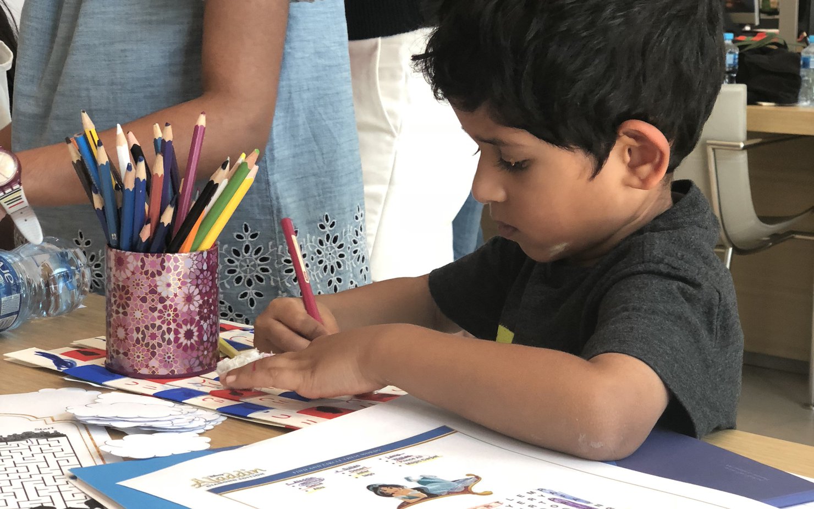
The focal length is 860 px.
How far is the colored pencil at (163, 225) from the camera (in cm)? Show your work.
Opposite edges: (169, 204), (158, 253)
Actual size across the view ≈ 4.0 cm
Apparent size = √((169 − 158)² + (253 − 204)²) = 50 px
Distance = focal length × actual size ÷ apparent size = 860 × 4.0 ÷ 50 = 68.8 cm
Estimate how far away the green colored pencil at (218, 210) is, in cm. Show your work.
Opposite edges: (247, 162), (191, 247)
Actual size across the view ≈ 8.2 cm
Apparent size = √((247 − 191)² + (247 − 162)²) = 102 px
Distance = focal length × actual size ÷ apparent size = 860 × 8.2 ÷ 102 = 69.1 cm
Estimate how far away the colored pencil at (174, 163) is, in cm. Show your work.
Opposite edges: (165, 123), (176, 195)
Actual size across the view ≈ 6.0 cm
Apparent size = √((176 − 165)² + (195 − 123)²) = 73 px
Distance = focal length × actual size ÷ apparent size = 860 × 6.0 ÷ 73 = 70.7 cm
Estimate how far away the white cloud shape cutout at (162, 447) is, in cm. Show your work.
Opposite edges: (99, 448), (209, 442)
Actual size across the view ≈ 7.1 cm
Apparent size = √((209 − 99)² + (448 − 442)²) = 110 px
Distance = focal length × actual size ÷ apparent size = 860 × 7.1 ÷ 110 = 55.5 cm
